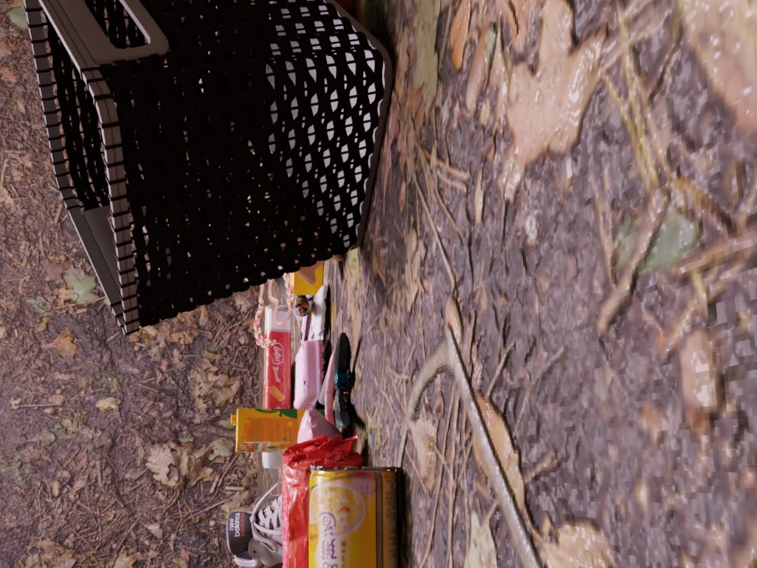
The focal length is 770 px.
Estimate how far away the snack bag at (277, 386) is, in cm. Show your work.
Opposite edges: (278, 305), (276, 468)
True size ≈ 22.8 cm
Size in the image = √((278 − 276)² + (468 − 305)²) = 163 px
Distance from the camera = focal length × true size / size in the image = 770 × 22.8 / 163 = 107.7 cm
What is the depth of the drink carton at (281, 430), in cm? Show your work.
Opposite edges: (236, 411), (320, 412)
True size ≈ 10.2 cm
Size in the image = √((320 − 236)² + (412 − 411)²) = 84 px
Distance from the camera = focal length × true size / size in the image = 770 × 10.2 / 84 = 93.5 cm
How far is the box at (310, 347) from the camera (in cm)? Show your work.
Opposite edges: (319, 289), (312, 406)
True size ≈ 16.0 cm
Size in the image = √((319 − 312)² + (406 − 289)²) = 117 px
Distance from the camera = focal length × true size / size in the image = 770 × 16.0 / 117 = 105.3 cm
